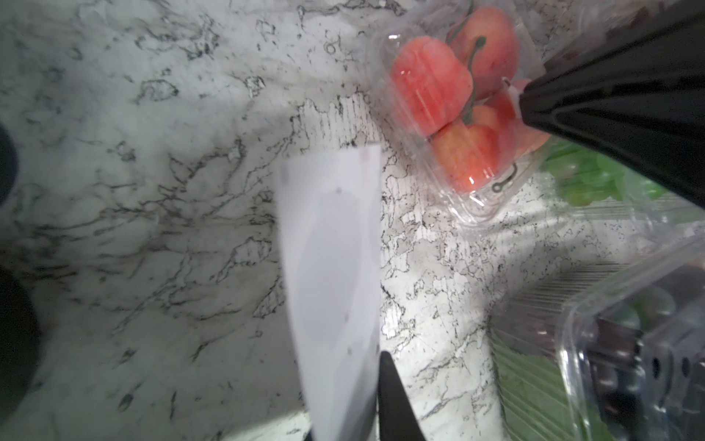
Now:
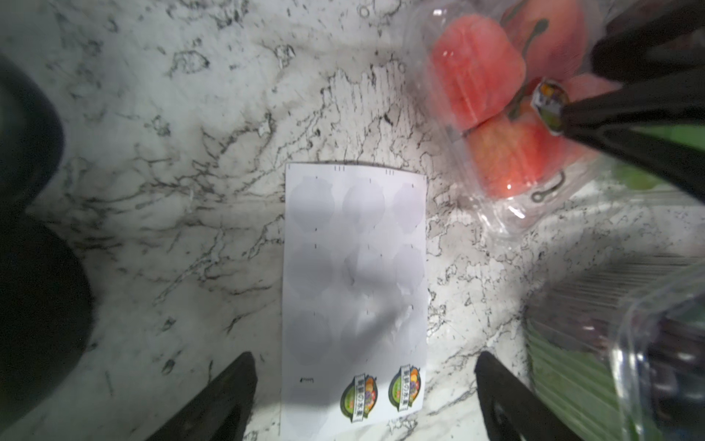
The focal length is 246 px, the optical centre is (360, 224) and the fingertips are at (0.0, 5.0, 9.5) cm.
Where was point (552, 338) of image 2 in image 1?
[513, 345]
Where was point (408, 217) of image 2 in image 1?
[376, 236]
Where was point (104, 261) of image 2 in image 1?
[56, 292]
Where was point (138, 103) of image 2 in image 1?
[102, 129]
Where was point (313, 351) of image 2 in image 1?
[282, 373]
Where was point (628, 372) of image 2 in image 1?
[573, 371]
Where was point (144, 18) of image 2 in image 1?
[111, 48]
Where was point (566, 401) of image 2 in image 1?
[529, 404]
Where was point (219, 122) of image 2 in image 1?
[187, 147]
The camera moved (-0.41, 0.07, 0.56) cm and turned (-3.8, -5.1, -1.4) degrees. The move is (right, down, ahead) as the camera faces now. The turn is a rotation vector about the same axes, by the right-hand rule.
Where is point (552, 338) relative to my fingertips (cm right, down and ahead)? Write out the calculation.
In image 1: (513, 345)
Lens distortion: small
Corrected for the turn = (513, 345) rotated by (3.8, 5.1, 1.4) degrees = (537, 336)
Parallax in x = 537 - 552 = -15 px
Pixels from centre = 537 - 360 = 177 px
Depth = (focal length * move right - pixels from centre * move ahead) / parallax = (246 * (-0.41) - 177 * 0.56) / (-15) = (-100.86 - 99.12) / (-15) = -199.98 / (-15) = 13.3 cm
Right of the camera ~ 10.4 cm
Down from the camera ~ 5.7 cm
Offset = (right, down, depth) - fingertips = (10.4, 5.7, 13.3) - (0.0, 5.0, 9.5) = (10.4, 0.7, 3.8) cm
Between the fingers? no
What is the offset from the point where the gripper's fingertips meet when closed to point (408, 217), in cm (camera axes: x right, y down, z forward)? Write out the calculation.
In image 1: (376, 236)
Lens distortion: small
Corrected for the turn = (376, 236) rotated by (3.8, 5.1, 1.4) degrees = (398, 220)
Parallax in x = 398 - 408 = -10 px
Pixels from centre = 398 - 360 = 38 px
Depth = (focal length * move right - pixels from centre * move ahead) / parallax = (246 * (-0.41) - 38 * 0.56) / (-10) = (-100.86 - 21.28) / (-10) = -122.14 / (-10) = 12.2 cm
Right of the camera = (x - centre x) * depth / focal length = (408 - 360) * 12.2 / 246 = 2.4 cm
Down from the camera = (y - centre y) * depth / focal length = (217 - 224) * 12.2 / 246 = -0.3 cm
Offset = (right, down, depth) - fingertips = (2.4, -0.3, 12.2) - (0.0, 5.0, 9.5) = (2.4, -5.3, 2.7) cm
Between the fingers? no
